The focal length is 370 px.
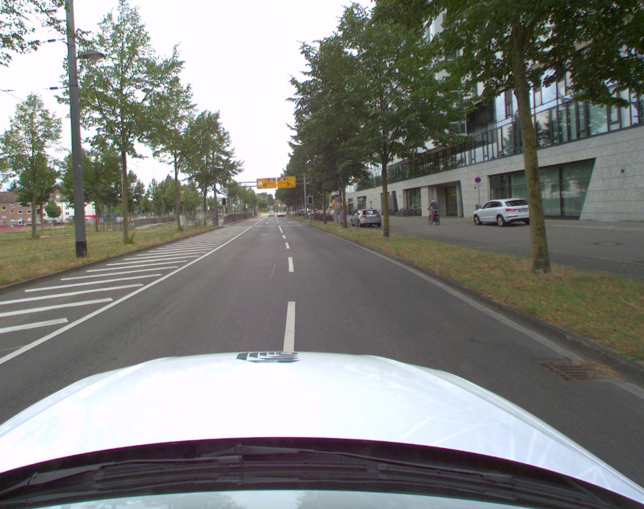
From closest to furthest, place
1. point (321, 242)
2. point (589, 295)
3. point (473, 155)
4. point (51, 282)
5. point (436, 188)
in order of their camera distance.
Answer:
point (589, 295) → point (51, 282) → point (321, 242) → point (473, 155) → point (436, 188)

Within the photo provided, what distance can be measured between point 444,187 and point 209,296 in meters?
43.7

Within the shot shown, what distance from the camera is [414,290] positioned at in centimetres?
741

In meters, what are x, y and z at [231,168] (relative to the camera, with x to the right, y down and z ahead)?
(-8.66, -8.00, 33.93)

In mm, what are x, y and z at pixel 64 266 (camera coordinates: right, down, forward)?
(-6919, 377, 9185)

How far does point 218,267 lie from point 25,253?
10442 mm

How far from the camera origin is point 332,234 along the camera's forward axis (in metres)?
23.5

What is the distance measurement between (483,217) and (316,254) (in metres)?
16.4

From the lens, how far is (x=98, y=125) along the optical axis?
44.1ft

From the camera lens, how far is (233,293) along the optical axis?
22.8ft

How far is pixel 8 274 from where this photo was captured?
782cm

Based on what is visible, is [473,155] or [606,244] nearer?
[606,244]

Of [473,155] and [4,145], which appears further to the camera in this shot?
[473,155]

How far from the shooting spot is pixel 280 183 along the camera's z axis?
6040 cm

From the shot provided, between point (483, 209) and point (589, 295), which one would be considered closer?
point (589, 295)

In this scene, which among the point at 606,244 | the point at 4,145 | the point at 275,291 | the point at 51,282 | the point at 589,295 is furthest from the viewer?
the point at 4,145

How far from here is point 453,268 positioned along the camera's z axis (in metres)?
8.56

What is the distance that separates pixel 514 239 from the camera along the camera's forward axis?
16.6m

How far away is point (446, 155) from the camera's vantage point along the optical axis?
148 ft

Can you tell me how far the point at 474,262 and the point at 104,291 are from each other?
8.24 meters

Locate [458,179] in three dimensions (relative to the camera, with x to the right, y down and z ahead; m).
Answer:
(12.89, -7.31, 38.33)

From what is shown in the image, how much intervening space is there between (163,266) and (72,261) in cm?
303

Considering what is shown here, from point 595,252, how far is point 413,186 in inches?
1530
